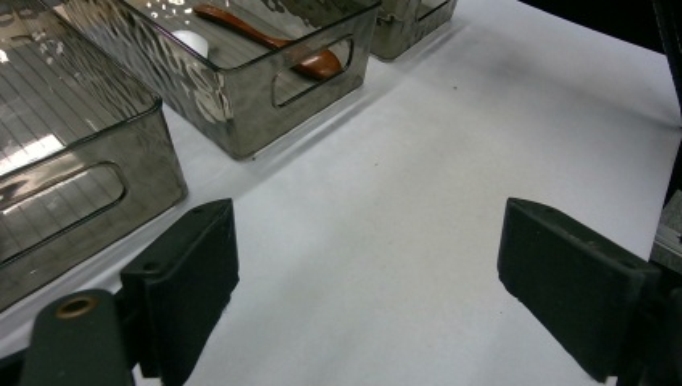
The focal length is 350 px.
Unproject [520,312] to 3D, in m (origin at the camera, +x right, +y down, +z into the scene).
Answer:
(0.109, 0.072, 0.210)

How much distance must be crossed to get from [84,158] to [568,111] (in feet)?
1.295

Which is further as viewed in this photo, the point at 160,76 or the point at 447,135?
the point at 447,135

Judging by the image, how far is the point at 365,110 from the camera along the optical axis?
0.309 m

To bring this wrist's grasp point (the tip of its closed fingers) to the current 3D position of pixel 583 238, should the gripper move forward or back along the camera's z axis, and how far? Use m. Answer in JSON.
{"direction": "back", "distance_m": 0.041}

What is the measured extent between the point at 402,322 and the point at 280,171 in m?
0.133

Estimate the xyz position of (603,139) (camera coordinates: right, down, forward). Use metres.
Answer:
(0.246, -0.051, 0.322)

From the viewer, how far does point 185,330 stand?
7.0 cm

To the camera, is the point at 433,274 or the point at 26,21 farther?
the point at 26,21

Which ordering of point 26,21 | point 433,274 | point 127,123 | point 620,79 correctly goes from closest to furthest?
point 127,123
point 433,274
point 26,21
point 620,79

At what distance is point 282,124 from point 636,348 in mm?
238

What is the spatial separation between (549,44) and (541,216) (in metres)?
0.444

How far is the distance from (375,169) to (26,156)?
243 mm

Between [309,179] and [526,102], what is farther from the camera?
[526,102]

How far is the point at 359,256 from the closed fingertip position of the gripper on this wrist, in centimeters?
11.2

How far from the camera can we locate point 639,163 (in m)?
0.308

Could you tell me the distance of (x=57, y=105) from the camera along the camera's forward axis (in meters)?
0.268

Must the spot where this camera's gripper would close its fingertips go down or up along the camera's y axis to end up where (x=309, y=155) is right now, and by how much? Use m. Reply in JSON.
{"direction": "up", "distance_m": 0.037}

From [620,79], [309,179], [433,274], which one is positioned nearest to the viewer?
[433,274]

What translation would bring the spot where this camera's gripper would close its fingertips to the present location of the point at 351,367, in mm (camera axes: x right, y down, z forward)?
(-4, 83, 68)

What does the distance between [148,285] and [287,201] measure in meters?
0.180

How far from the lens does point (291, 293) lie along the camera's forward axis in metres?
0.202

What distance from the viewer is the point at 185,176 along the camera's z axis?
0.244 metres

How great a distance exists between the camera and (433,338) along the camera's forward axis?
195 mm

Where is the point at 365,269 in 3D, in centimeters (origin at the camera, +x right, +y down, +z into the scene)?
(1.6, 4.7, 21.7)

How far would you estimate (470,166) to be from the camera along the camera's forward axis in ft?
0.921

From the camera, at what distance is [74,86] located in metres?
0.282
